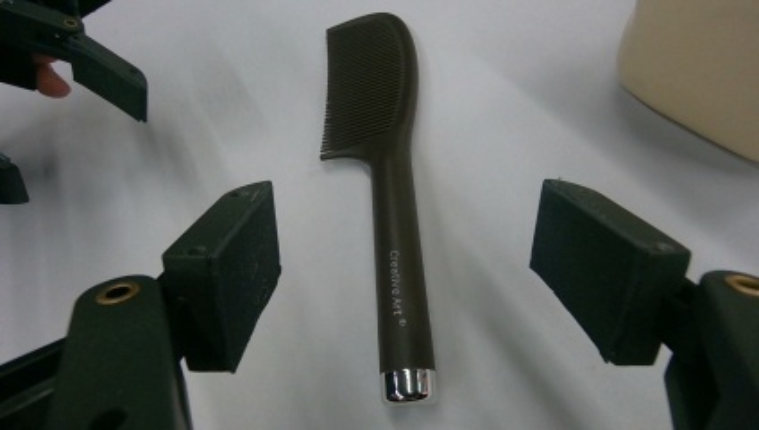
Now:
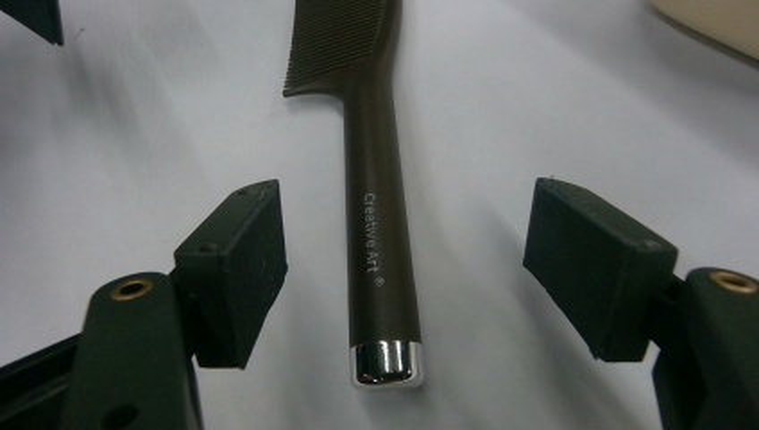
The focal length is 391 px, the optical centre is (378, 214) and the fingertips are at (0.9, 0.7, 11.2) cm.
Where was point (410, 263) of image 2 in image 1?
[426, 306]
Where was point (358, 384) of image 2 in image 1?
[387, 402]
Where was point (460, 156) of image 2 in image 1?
[468, 213]
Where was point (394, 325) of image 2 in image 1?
[415, 356]
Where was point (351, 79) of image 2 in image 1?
[377, 148]
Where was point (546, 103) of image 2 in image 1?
[538, 167]
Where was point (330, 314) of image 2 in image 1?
[362, 345]
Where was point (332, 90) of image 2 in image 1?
[360, 156]
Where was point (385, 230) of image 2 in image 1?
[407, 280]
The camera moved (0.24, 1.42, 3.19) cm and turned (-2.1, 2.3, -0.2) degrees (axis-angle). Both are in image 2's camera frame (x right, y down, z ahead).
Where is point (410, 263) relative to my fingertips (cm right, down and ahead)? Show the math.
Match in image 1: (426, 306)
Lens distortion: small
Corrected for the turn = (426, 306) rotated by (2.1, -2.3, 0.2) degrees = (410, 291)
Parallax in y = 291 − 263 = 28 px
Pixels from centre = 291 − 214 = 77 px
Depth = (focal length × move down − pixels from centre × move ahead) ÷ parallax = (391 × 1.42 − 77 × 3.19) ÷ 28 = (555.22 − 245.63) ÷ 28 = 309.59 ÷ 28 = 11.1 cm
Right of the camera = (x − centre x) × depth ÷ focal length = (410 − 378) × 11.1 ÷ 391 = 0.9 cm
Down from the camera = (y − centre y) × depth ÷ focal length = (263 − 214) × 11.1 ÷ 391 = 1.4 cm
Offset = (right, down, depth) − fingertips = (0.9, 1.4, 11.1) − (0.9, 0.7, 11.2) = (0.0, 0.7, -0.1) cm
Between the fingers? yes
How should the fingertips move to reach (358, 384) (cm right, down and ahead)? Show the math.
Match in image 1: (387, 402)
Lens distortion: small
Corrected for the turn = (387, 402) rotated by (2.1, -2.3, 0.2) degrees = (371, 385)
Parallax in x = 371 − 358 = 13 px
Pixels from centre = 371 − 378 = -7 px
Depth = (focal length × move right − pixels from centre × move ahead) ÷ parallax = (391 × 0.24 − (-7) × 3.19) ÷ 13 = (93.84 − (-22.33)) ÷ 13 = 116.17 ÷ 13 = 8.9 cm
Right of the camera = (x − centre x) × depth ÷ focal length = (358 − 378) × 8.9 ÷ 391 = -0.5 cm
Down from the camera = (y − centre y) × depth ÷ focal length = (384 − 214) × 8.9 ÷ 391 = 3.9 cm
Offset = (right, down, depth) − fingertips = (-0.5, 3.9, 8.9) − (0.9, 0.7, 11.2) = (-1.4, 3.2, -2.3) cm
Between the fingers? no
